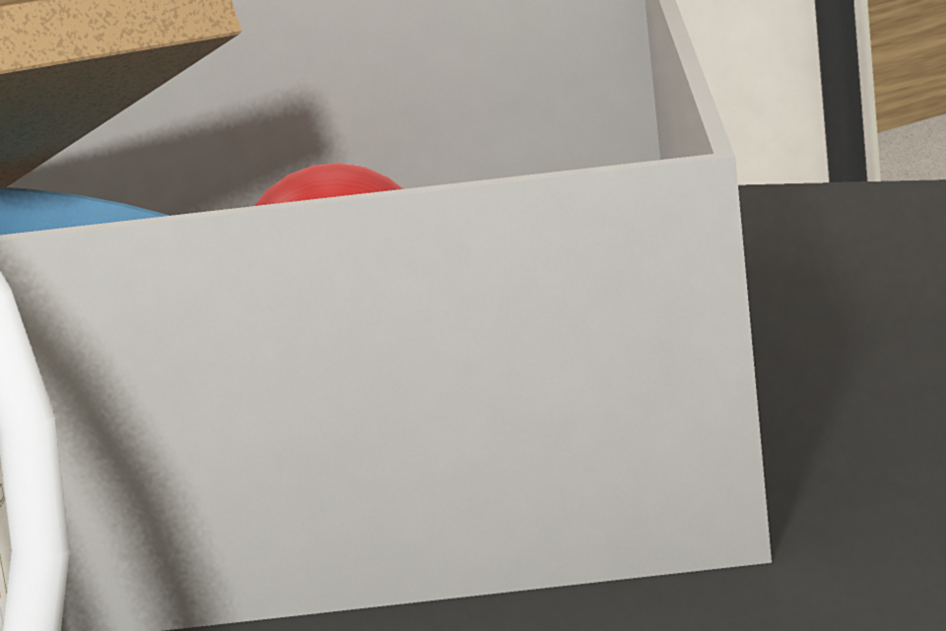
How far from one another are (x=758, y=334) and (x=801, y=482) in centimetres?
14.0

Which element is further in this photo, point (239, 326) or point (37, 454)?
point (239, 326)

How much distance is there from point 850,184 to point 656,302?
388 millimetres

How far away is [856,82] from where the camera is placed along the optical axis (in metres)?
2.17

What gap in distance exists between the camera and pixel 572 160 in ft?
3.74

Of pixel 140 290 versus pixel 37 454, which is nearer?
pixel 37 454

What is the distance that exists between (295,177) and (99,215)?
68 millimetres

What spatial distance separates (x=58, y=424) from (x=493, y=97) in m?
0.32

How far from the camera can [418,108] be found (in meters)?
1.13

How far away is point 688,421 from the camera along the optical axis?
85.9 cm

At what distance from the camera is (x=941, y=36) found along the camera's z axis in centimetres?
475.3

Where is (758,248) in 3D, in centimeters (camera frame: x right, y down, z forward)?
(10.7, -2.5, 115.4)

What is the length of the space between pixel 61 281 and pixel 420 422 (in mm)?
107

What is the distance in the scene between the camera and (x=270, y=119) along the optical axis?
1133 mm

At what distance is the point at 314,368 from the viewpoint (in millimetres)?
852

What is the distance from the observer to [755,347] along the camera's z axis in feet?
3.44

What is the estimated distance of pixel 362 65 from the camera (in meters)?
1.13

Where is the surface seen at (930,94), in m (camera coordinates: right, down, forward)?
(0.710, -0.343, 4.766)

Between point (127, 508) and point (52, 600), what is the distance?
0.521 feet

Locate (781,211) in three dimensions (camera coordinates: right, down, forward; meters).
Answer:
(0.120, -0.040, 1.196)

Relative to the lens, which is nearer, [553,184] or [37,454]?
[37,454]
